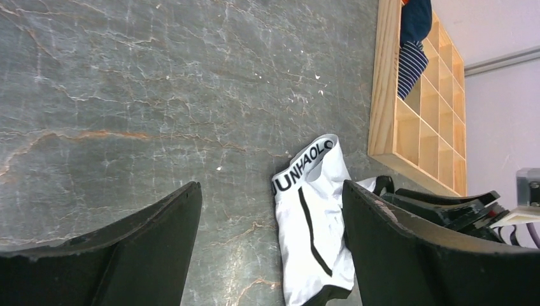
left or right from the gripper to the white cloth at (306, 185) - Right.
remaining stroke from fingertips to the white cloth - 115 mm.
